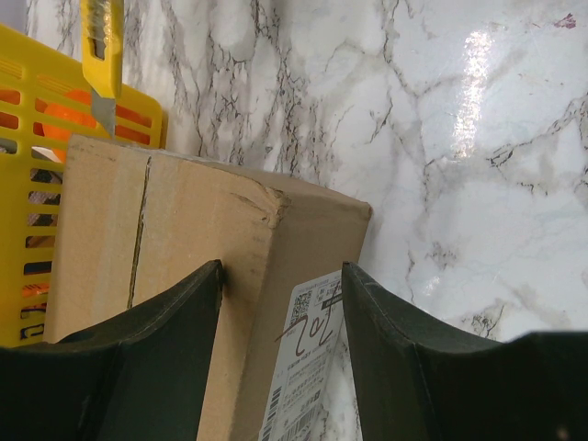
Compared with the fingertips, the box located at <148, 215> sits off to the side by 2.6 in to the left.
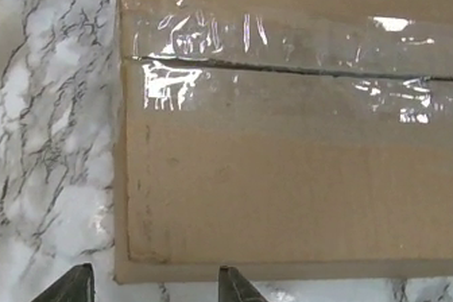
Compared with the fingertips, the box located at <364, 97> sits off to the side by 3.4 in to the right.
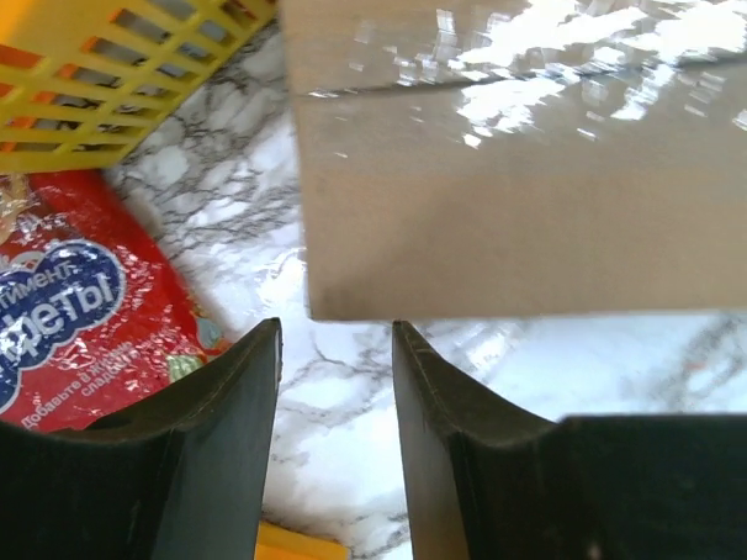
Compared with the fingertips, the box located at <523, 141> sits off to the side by 2.4 in to the right.
